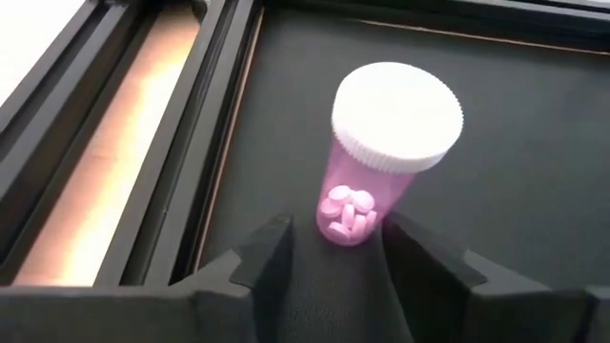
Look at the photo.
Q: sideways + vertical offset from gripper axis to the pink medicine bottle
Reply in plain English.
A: Approximately 0.009 m to the right and 0.044 m up.
